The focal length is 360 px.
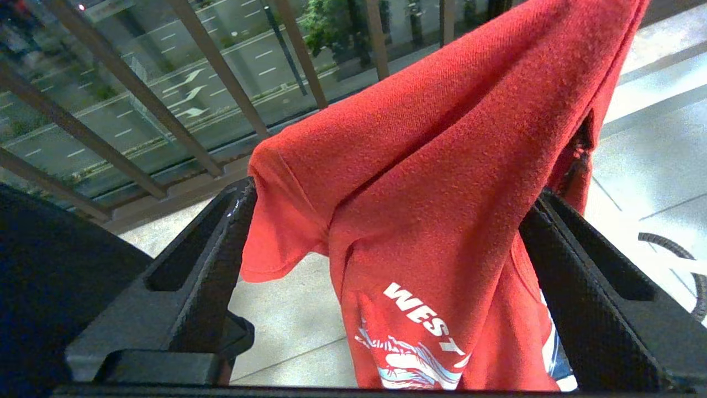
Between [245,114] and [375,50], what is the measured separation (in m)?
0.26

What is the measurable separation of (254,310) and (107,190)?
0.46 meters

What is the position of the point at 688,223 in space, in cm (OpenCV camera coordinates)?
(79.3, 4.8, 85.6)

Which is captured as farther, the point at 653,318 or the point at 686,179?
the point at 686,179

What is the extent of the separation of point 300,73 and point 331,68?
66mm

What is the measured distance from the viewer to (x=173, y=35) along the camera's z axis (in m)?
0.55

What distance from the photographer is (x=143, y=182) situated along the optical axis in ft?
2.35

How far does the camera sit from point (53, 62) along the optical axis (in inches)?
21.04

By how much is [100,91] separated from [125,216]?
0.29 metres

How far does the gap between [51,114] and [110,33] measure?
18.3 cm

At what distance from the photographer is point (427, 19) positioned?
0.68 metres

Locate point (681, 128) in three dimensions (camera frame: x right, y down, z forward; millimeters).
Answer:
(882, -202, 973)

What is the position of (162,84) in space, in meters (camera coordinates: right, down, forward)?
(-0.325, -0.201, 0.606)

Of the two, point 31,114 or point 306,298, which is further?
point 306,298

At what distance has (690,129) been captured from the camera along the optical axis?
966 mm

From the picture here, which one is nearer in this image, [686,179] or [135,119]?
[135,119]

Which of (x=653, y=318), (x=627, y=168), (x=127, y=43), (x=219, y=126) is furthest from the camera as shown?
(x=627, y=168)

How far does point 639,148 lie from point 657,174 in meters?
0.08

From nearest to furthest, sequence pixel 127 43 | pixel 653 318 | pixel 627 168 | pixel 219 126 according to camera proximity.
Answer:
pixel 653 318 → pixel 127 43 → pixel 219 126 → pixel 627 168

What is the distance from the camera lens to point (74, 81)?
56.3 cm

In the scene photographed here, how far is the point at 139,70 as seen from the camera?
1.887 feet

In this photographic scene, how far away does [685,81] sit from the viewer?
916 mm

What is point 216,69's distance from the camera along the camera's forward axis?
1.931 feet
